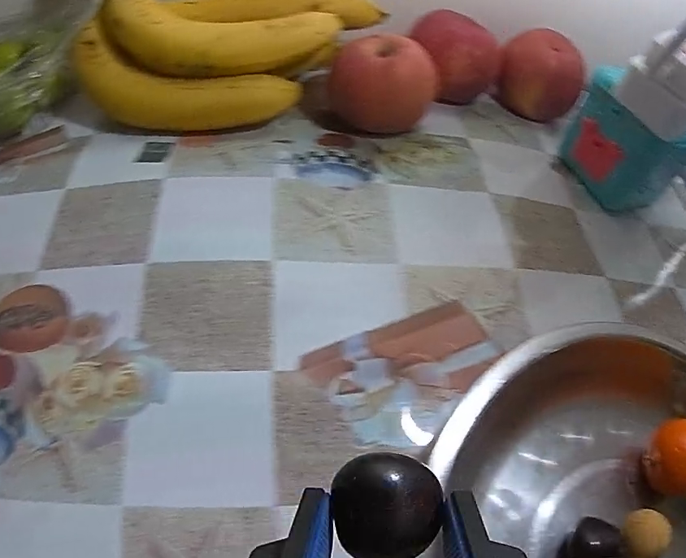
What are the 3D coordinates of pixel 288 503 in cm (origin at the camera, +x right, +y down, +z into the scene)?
(-2.3, 9.0, 18.8)

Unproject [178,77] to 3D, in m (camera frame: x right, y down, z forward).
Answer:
(-0.109, -0.137, 0.302)

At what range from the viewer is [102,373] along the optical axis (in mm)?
211

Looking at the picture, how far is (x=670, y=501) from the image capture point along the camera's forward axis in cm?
20.0

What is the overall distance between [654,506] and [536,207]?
199 mm

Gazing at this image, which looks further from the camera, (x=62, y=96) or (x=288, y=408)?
(x=62, y=96)

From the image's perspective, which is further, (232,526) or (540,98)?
(540,98)

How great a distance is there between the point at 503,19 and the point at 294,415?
15.15 inches

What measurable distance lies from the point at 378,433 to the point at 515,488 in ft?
0.222

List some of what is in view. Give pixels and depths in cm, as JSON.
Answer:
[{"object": "dark plum", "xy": [386, 508], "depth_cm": 10.3}, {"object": "steel bowl", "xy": [458, 429], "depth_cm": 18.1}]

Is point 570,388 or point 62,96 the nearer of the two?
point 570,388

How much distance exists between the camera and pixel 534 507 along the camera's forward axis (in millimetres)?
195

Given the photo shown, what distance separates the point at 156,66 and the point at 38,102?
0.099 metres

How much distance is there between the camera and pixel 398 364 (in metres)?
0.232

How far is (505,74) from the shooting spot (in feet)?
1.200

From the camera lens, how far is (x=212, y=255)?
25.6 centimetres

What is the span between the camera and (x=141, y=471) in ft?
0.616

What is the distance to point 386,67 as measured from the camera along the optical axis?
11.69 inches
